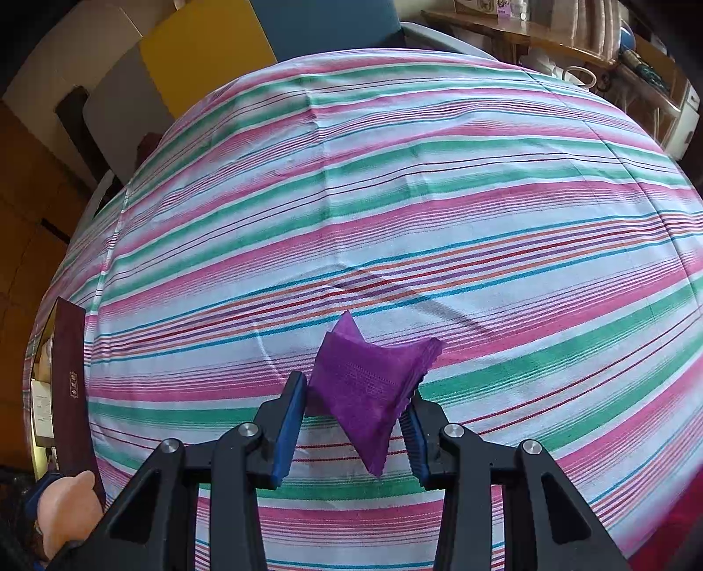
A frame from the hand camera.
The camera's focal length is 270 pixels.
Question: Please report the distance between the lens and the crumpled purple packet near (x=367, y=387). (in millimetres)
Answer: 95 millimetres

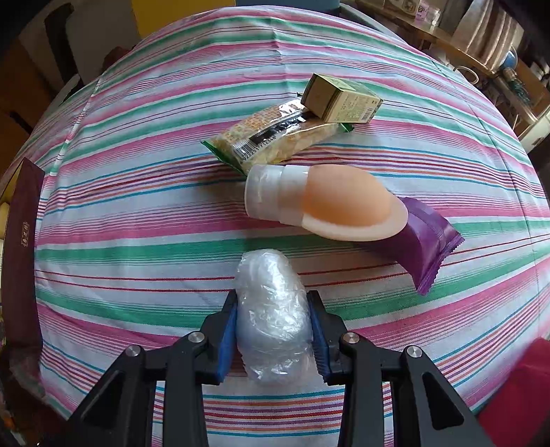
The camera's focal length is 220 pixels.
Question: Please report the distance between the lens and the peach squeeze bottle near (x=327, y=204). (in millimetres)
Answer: 105 millimetres

